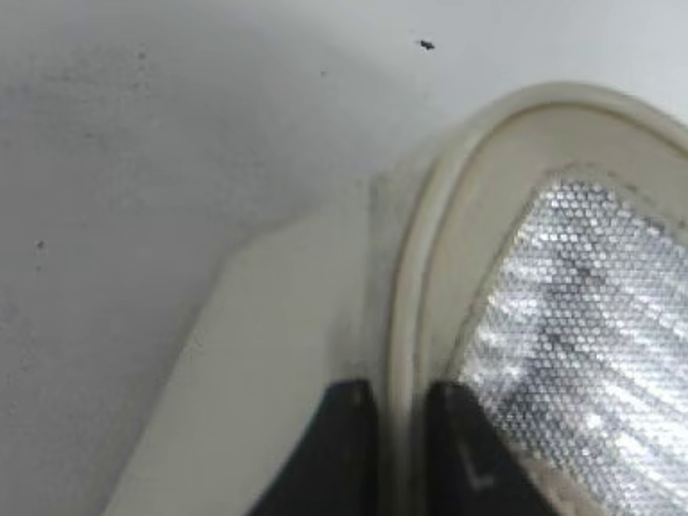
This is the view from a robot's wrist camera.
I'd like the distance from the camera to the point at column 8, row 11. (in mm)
231mm

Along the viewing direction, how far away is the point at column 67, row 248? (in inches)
9.2in

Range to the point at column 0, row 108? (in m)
0.230m

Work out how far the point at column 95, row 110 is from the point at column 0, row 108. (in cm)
2.3cm

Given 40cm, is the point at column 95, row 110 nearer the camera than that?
yes

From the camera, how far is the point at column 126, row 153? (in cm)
23.9cm

